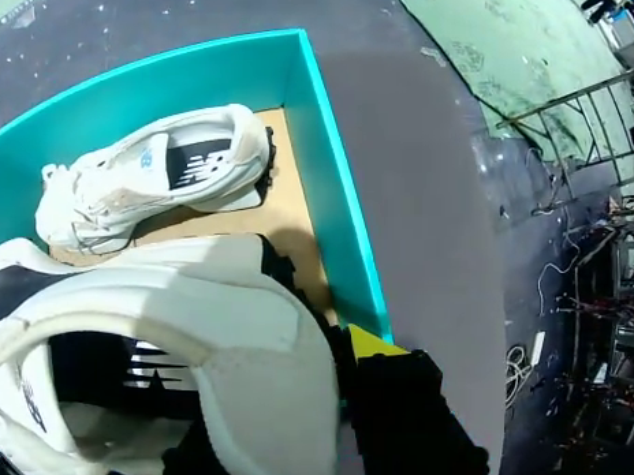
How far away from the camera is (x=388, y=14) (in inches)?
51.47

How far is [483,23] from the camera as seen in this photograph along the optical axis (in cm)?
148.2

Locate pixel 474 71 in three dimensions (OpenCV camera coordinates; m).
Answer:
(0.985, -1.028, 1.397)

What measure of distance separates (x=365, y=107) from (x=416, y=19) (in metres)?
1.631

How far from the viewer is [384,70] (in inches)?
14.46

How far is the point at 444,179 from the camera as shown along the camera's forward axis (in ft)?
1.250

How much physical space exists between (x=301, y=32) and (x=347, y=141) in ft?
0.555

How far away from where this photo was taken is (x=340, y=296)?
29.2cm

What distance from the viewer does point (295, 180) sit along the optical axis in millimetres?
330

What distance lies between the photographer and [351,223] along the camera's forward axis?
0.207 metres

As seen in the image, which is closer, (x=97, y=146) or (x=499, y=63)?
(x=97, y=146)

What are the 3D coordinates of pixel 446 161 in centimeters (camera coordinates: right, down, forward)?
(18.8, -10.9, 38.3)

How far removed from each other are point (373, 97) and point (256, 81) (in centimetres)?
18.0

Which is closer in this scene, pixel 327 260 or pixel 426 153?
pixel 327 260

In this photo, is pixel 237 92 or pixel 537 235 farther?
pixel 537 235

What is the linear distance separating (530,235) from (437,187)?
1532mm

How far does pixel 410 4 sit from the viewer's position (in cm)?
134.7
